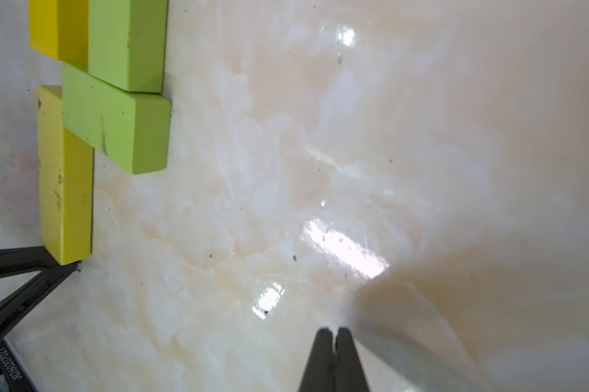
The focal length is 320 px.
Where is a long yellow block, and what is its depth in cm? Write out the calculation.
Location: (64, 154)
Endpoints: (39, 175), (93, 174)
Apparent size = sqrt((93 - 39)^2 + (175 - 174)^2) = 54 px
True size ≈ 2.9 cm
Depth = focal length * true size / apparent size = 320 * 2.9 / 54 = 17.2 cm
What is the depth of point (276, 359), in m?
0.12
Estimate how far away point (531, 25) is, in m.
0.07
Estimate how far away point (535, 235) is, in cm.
7.4
